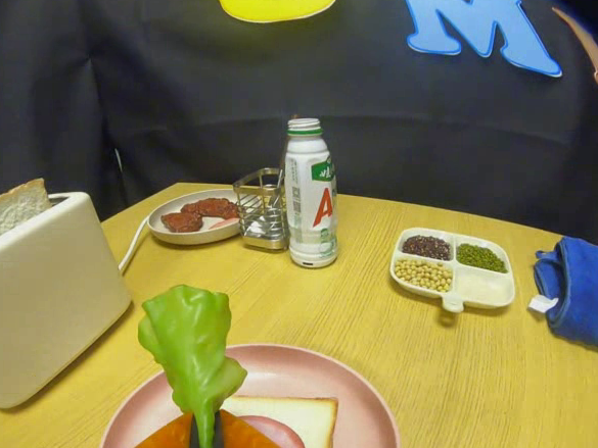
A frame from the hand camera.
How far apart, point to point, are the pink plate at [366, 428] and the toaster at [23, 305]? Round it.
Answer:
31 cm
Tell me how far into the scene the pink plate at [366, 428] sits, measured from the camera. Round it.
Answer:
19 cm
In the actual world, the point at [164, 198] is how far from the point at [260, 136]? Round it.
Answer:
27 cm
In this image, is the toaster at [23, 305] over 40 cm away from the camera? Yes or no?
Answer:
No
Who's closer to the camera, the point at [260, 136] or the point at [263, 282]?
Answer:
The point at [263, 282]
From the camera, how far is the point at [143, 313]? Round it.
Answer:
34 cm
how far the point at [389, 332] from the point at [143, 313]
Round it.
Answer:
27 cm
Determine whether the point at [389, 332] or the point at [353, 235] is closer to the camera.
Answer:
The point at [389, 332]
